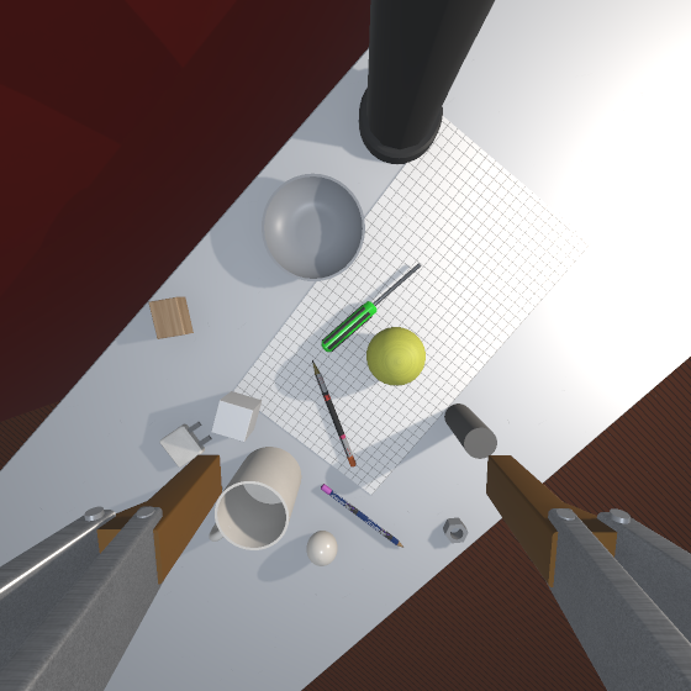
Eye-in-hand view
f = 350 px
> How far off is pixel (122, 115) from whoever took this picture? Tell me briefly.
Looks like 0.510m.
> Is the separation between the screwdriver at (358, 317) and the camera under 0.6m?
yes
> What's the distance to the block at (236, 416) from the camera position? Tell me briefly.
Looks like 0.404m.
> Which has the larger depth value, the ball at (395, 355) or the mug at (257, 505)? Answer in a sentence.
That would be the mug.
> Depth to pixel (569, 674), please. Tell me briefly.
Looks like 1.207m.
> Guess how far the pen at (333, 416) is from the lens. Answer in a sentence.
It's 0.434m away.
> When you look at this photo, can you tell me which of the two, the cylinder at (470, 431) or pixel (1, 559), is positioned farther away from the camera that took it? Answer in a sentence.
Pixel (1, 559) is the farther one.
